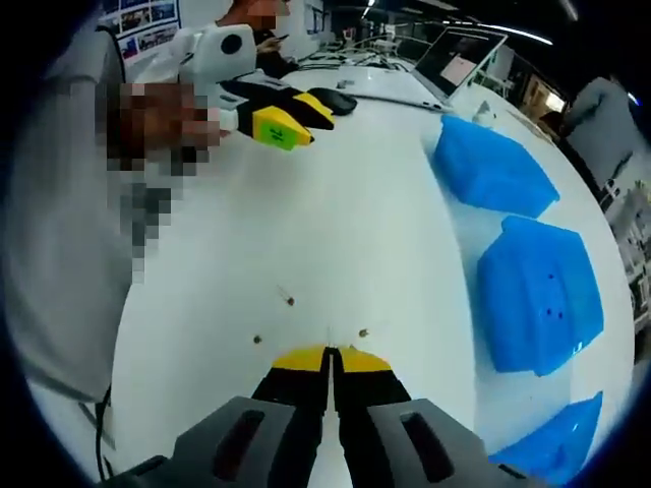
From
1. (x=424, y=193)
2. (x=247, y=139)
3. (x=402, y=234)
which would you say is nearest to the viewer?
(x=402, y=234)

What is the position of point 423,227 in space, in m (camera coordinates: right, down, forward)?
(0.084, -0.017, 0.183)

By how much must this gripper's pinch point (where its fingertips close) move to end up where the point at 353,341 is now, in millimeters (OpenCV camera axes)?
(4, 8, 5)

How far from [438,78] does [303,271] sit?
0.55 meters

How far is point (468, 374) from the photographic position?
0.11 m

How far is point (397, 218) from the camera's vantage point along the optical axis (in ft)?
0.62

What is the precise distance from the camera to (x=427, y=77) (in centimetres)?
40.6

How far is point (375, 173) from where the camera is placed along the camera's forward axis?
221 millimetres

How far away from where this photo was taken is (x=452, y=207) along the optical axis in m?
0.20

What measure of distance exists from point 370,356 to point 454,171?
22.0cm

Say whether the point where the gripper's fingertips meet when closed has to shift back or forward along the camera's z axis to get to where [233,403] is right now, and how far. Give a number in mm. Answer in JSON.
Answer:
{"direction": "back", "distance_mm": 78}

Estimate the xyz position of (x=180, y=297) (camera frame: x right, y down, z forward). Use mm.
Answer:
(-126, 43, 143)

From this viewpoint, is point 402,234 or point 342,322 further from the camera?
point 402,234

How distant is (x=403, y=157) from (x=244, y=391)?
0.945 feet

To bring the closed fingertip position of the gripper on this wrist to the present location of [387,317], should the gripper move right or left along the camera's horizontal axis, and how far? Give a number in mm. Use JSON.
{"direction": "right", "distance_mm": 28}

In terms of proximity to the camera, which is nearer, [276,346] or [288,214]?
[276,346]

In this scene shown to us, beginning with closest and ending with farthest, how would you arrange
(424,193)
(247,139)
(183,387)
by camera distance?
(183,387)
(424,193)
(247,139)

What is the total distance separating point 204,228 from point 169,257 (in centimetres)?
4.8

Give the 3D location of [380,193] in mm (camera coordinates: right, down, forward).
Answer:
(49, -52, 204)

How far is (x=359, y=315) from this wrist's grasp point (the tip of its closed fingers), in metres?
0.02

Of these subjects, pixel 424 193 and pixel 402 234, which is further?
pixel 424 193

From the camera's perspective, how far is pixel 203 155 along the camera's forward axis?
0.25 m

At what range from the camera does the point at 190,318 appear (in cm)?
13.5

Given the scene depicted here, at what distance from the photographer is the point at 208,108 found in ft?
0.39

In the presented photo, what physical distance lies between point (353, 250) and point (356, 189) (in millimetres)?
71

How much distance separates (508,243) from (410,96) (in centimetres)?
40.5

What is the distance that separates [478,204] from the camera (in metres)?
0.20
